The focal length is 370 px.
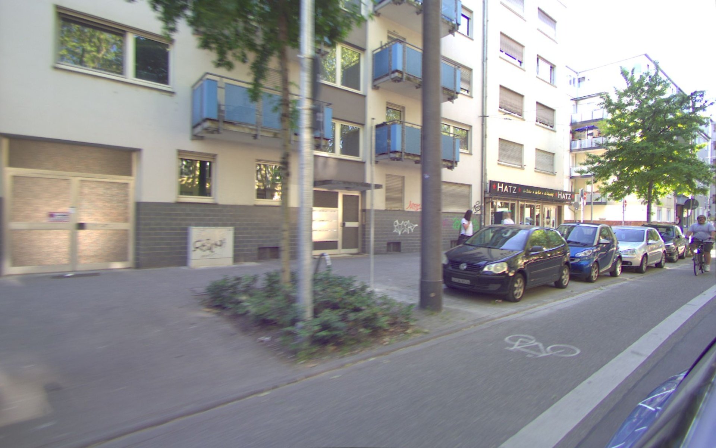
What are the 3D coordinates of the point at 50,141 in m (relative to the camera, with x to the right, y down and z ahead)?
(-6.98, -1.73, 8.52)

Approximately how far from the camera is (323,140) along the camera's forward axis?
36.6ft

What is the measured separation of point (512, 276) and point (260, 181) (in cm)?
1012

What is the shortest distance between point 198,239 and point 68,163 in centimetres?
333

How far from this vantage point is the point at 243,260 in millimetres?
10964

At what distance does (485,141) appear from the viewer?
18.5 meters

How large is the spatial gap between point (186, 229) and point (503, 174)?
16180mm

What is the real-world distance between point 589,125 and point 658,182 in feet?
65.8

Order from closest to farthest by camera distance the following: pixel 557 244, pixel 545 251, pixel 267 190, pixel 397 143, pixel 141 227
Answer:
pixel 545 251 → pixel 557 244 → pixel 141 227 → pixel 397 143 → pixel 267 190

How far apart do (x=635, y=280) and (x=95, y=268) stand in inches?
552

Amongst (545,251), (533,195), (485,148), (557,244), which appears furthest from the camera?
(533,195)

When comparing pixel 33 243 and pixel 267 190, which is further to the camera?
pixel 267 190

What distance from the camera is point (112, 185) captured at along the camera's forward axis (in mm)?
9295

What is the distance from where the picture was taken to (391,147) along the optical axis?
43.2 feet

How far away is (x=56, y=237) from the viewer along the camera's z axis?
8624mm

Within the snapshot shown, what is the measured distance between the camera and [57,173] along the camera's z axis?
8589 mm

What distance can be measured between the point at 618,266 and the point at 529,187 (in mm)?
10333

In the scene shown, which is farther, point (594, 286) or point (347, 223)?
point (347, 223)

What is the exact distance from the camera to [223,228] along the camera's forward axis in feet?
33.7

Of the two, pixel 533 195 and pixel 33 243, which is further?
pixel 533 195

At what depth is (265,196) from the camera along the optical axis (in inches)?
556

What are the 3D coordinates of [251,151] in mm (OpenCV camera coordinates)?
(-3061, -1977, 11139)

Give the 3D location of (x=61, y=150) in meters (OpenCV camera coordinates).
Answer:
(-6.82, -1.55, 8.65)
